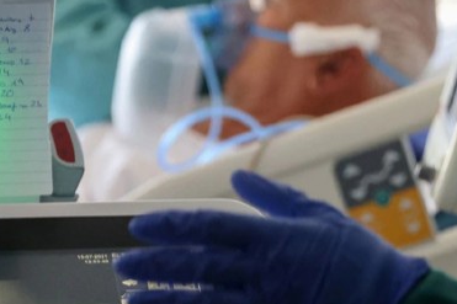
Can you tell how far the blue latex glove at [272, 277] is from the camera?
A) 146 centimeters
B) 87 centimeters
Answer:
A
